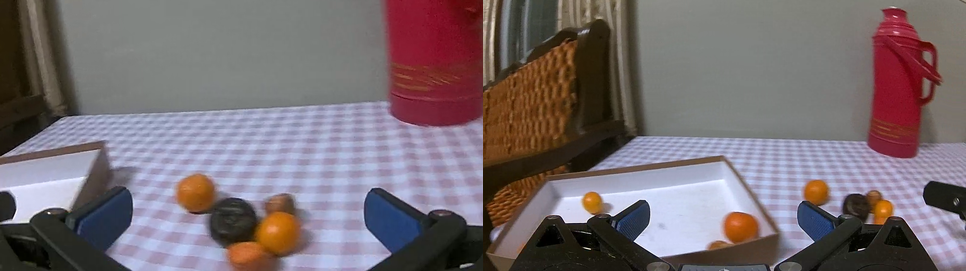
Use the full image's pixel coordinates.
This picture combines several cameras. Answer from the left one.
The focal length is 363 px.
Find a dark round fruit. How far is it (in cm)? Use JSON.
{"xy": [233, 221], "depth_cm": 27.0}
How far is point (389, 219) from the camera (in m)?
0.111
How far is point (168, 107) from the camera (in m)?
0.719
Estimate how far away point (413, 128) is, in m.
0.432
